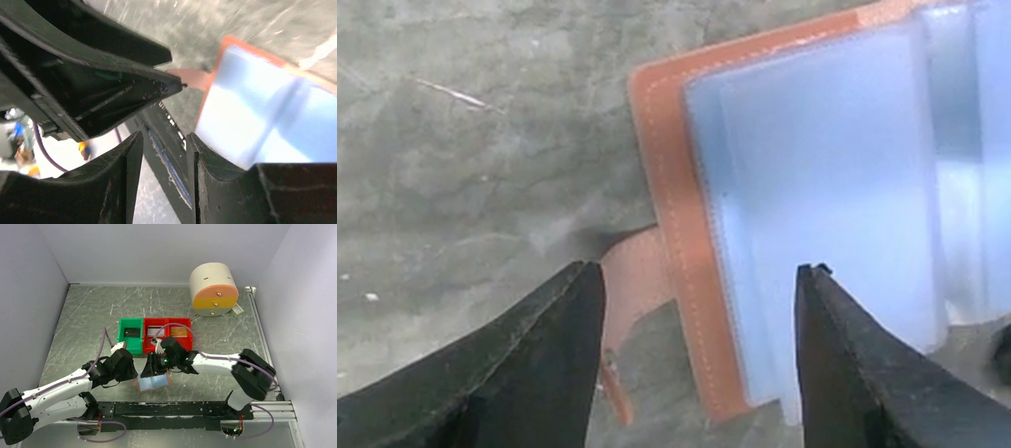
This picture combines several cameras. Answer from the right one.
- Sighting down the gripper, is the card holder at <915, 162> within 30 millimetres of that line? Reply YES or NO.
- NO.
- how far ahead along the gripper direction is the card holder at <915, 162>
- 6 centimetres.
